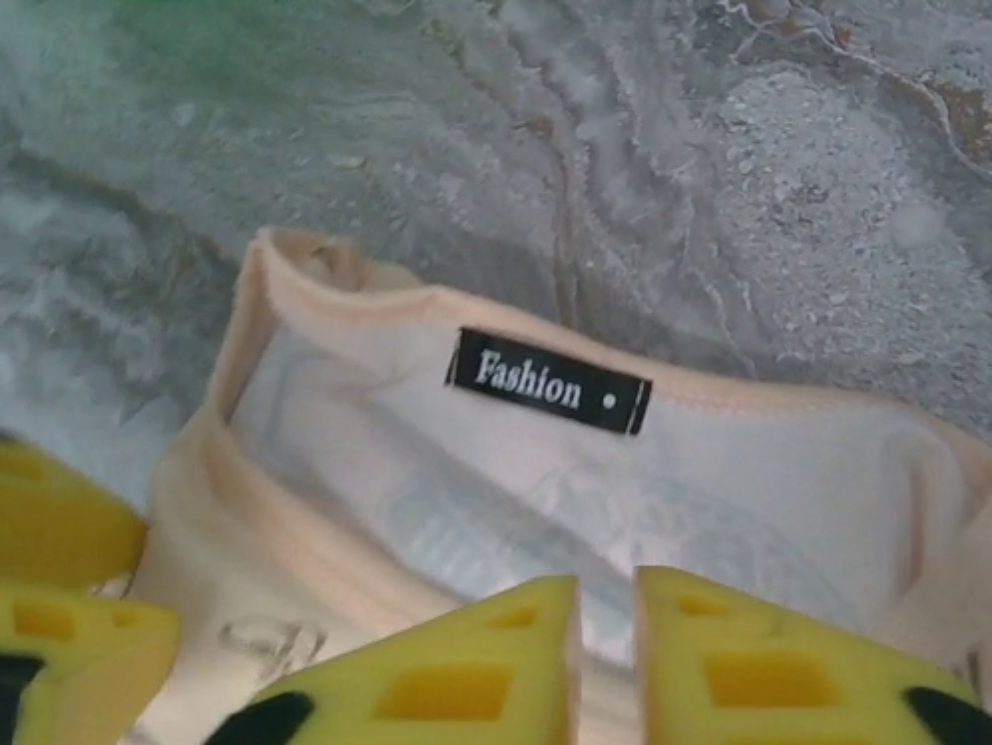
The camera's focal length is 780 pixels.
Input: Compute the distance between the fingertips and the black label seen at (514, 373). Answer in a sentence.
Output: The fingertips are 3.9 inches from the black label seen at (514, 373).
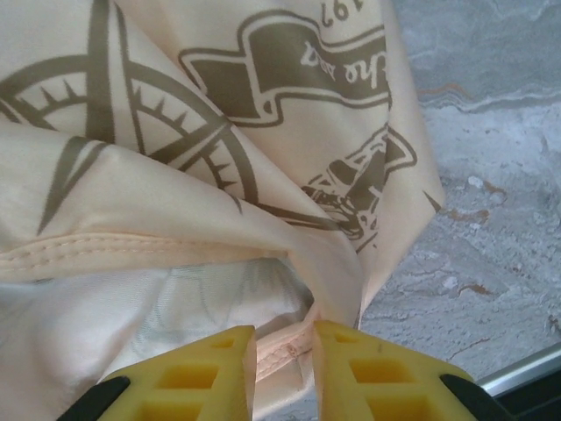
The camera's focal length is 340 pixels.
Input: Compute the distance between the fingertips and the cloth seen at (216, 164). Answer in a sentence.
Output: The fingertips are 2.0 inches from the cloth seen at (216, 164).
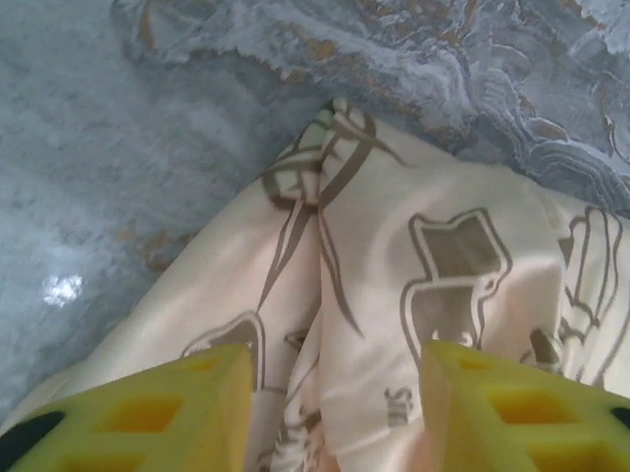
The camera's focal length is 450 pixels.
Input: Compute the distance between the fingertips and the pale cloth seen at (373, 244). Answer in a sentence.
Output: The fingertips are 1.2 inches from the pale cloth seen at (373, 244).
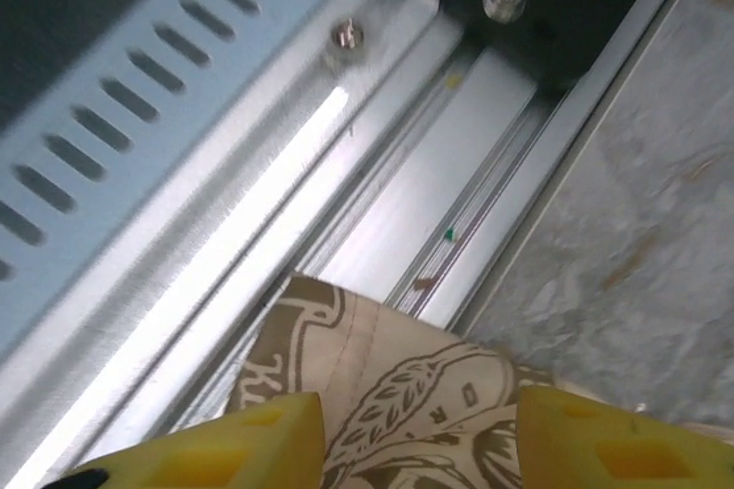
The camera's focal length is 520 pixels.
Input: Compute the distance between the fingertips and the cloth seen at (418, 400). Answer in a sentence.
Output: The fingertips are 1.5 inches from the cloth seen at (418, 400).
